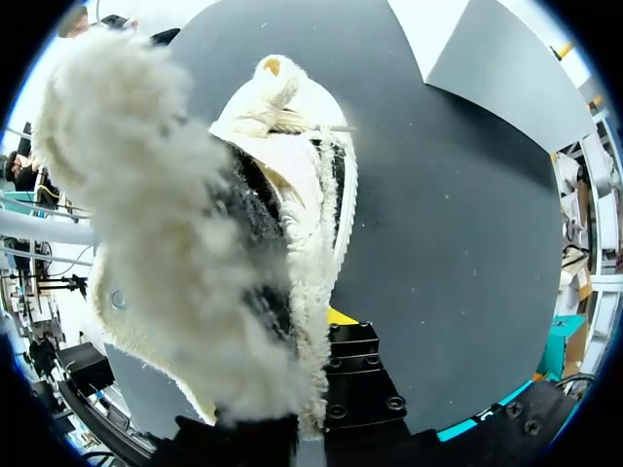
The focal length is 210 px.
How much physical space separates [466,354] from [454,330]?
4.0 centimetres

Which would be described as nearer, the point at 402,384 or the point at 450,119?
the point at 402,384

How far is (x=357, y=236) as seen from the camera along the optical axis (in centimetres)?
14.0

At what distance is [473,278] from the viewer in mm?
134

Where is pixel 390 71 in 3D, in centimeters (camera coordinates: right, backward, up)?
(8.1, -15.4, 16.6)

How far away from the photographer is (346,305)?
136mm

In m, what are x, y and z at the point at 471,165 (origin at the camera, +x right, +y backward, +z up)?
(0.149, -0.143, 0.062)

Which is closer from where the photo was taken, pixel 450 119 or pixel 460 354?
pixel 460 354

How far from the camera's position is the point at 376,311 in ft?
0.443

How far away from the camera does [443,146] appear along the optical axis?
5.75 inches

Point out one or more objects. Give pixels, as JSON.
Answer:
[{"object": "shoe tongue", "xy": [166, 215]}]

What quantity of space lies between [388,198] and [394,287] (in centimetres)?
6.5

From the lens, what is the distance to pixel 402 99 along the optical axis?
0.151 metres

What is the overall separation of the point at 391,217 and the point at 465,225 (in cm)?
7.2

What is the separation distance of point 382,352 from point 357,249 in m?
0.084

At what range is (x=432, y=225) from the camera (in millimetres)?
140

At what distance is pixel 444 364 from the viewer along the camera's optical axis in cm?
12.6

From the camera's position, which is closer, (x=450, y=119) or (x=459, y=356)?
(x=459, y=356)
